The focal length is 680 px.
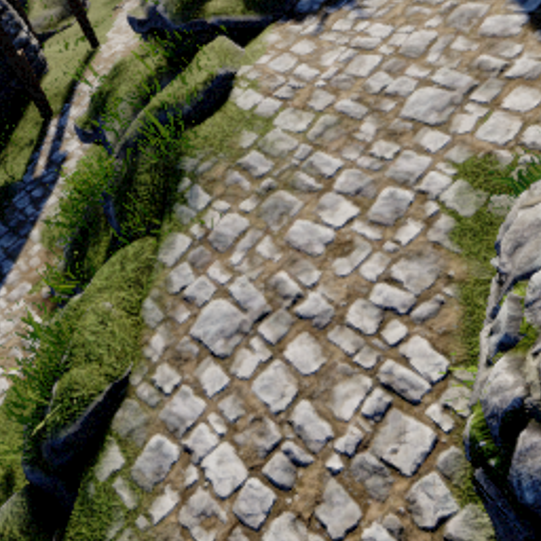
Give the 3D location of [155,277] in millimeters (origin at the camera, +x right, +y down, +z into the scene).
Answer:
(-1102, 40, 6323)

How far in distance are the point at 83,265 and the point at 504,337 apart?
5934 mm

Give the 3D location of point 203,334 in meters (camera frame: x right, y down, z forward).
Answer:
(-0.59, 0.51, 5.79)

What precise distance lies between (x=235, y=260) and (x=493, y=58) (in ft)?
9.93

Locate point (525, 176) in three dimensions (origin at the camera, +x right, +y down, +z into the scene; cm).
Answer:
(192, -76, 540)

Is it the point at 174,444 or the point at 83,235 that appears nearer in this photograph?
the point at 174,444

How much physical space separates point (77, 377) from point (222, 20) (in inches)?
210

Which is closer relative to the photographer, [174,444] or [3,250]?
[174,444]

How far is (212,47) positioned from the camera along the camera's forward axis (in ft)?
27.0

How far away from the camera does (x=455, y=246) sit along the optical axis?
544 centimetres

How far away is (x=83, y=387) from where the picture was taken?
5.72m

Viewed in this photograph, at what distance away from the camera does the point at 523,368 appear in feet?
9.33

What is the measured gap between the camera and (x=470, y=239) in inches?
213

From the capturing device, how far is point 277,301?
5.72 m

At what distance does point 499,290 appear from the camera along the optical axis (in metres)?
3.37

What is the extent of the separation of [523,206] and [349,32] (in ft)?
15.9

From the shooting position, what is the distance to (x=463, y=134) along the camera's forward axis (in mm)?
5965

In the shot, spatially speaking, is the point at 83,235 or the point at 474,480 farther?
the point at 83,235

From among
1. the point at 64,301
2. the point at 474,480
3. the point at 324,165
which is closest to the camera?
the point at 474,480

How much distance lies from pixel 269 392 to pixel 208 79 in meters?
3.92

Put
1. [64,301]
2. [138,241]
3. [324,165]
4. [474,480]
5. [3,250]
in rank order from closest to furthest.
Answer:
1. [474,480]
2. [324,165]
3. [138,241]
4. [64,301]
5. [3,250]

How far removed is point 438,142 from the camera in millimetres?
6036

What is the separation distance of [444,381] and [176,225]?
2949 millimetres
